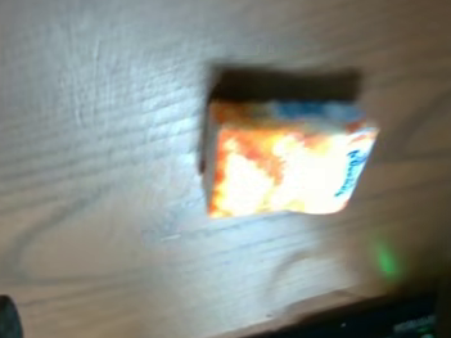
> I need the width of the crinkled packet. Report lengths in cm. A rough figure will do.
5 centimetres.
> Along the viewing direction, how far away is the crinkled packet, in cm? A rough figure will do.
19 centimetres.
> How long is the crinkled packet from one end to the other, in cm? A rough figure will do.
8 centimetres.
